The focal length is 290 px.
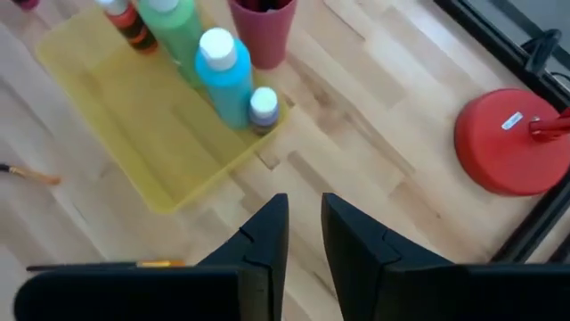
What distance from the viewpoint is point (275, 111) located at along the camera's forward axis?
0.305 meters

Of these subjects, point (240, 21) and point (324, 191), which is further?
point (324, 191)

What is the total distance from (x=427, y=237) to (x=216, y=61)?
1.093 feet

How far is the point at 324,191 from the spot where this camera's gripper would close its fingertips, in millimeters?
276

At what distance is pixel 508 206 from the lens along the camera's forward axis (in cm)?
38.7

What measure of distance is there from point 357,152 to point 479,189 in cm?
17.3

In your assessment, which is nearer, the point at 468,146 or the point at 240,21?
the point at 240,21

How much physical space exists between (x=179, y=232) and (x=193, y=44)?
0.223 m

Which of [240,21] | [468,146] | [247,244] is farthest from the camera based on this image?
[468,146]

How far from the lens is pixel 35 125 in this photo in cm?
37.8

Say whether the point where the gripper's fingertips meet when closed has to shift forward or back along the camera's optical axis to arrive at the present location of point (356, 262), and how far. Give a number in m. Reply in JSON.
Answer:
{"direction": "back", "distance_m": 0.035}

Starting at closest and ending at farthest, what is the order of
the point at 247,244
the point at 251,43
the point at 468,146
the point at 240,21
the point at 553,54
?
the point at 247,244
the point at 240,21
the point at 251,43
the point at 468,146
the point at 553,54

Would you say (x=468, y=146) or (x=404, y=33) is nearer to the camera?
(x=468, y=146)

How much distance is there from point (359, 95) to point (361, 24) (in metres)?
0.112

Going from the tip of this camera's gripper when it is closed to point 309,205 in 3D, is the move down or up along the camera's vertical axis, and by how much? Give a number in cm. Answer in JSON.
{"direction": "down", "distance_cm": 4.3}

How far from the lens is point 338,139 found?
15.50 inches

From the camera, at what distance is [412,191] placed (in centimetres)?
38.6

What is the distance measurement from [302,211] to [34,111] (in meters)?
0.379

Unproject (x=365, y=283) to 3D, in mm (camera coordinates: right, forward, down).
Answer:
(20, 70, 30)

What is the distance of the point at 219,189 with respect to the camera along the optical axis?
1.229 feet

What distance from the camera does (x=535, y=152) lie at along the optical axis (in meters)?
0.371

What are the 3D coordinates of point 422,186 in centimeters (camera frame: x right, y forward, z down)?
(18.6, 38.7, 3.9)

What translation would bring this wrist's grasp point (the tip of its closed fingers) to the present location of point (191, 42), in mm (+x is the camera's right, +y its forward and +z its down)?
(-105, 188, -137)

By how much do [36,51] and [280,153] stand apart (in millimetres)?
340

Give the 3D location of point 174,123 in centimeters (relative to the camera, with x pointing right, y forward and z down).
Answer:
(-14.6, 38.7, -4.6)

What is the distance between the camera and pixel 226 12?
42.0 cm

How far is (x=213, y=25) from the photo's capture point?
416 mm
